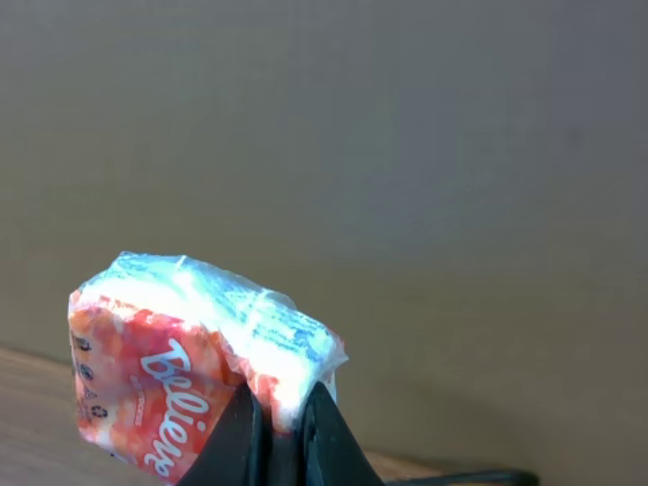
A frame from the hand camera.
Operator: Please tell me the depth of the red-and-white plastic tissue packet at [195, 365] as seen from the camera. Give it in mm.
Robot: 95 mm from the camera.
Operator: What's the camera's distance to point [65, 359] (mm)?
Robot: Somewhere near 345 mm.
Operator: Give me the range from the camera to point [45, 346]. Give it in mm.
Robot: Approximately 345 mm.
